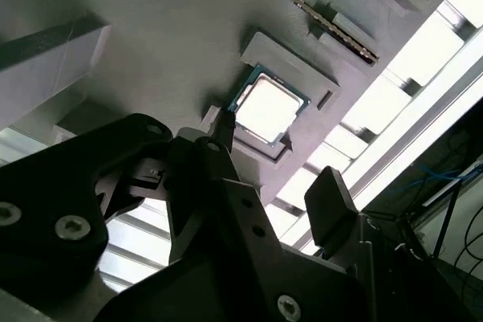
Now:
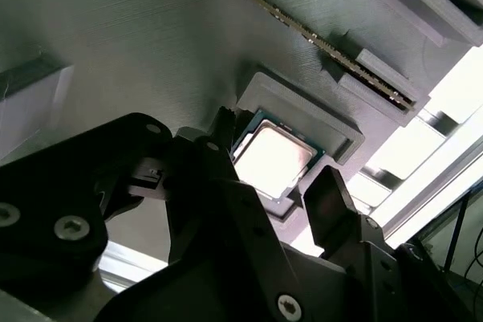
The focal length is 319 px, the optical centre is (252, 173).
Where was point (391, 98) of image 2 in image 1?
[361, 53]
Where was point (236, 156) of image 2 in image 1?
[238, 104]
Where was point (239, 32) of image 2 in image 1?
[244, 1]
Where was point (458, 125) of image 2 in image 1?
[422, 88]
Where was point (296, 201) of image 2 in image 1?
[287, 146]
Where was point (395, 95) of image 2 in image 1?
[364, 51]
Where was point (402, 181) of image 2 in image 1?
[376, 135]
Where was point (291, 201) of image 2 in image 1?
[283, 145]
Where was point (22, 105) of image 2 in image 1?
[75, 50]
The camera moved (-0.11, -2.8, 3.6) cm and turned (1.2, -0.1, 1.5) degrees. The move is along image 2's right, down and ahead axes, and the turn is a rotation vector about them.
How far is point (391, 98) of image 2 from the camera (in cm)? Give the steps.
Match in image 1: (361, 53)
Lens distortion: small
Corrected for the turn = (361, 53) rotated by (-1.2, 0.1, -1.5) degrees = (358, 58)
Disparity in y = 58 - 98 = -40 px
Pixels from centre = 58 - 173 = -115 px
Depth = (focal length * move down - pixels from centre * move ahead) / disparity = (319 * (-2.8) - (-115) * 3.6) / (-40) = (-893.2 - (-414)) / (-40) = -479.2 / (-40) = 12.0 cm
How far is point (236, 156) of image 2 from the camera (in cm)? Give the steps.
Match in image 1: (238, 104)
Lens distortion: small
Corrected for the turn = (238, 104) rotated by (-1.2, 0.1, -1.5) degrees = (237, 111)
Disparity in y = 111 - 156 = -45 px
Pixels from centre = 111 - 173 = -62 px
Depth = (focal length * move down - pixels from centre * move ahead) / disparity = (319 * (-2.8) - (-62) * 3.6) / (-45) = (-893.2 - (-223.2)) / (-45) = -670 / (-45) = 14.9 cm
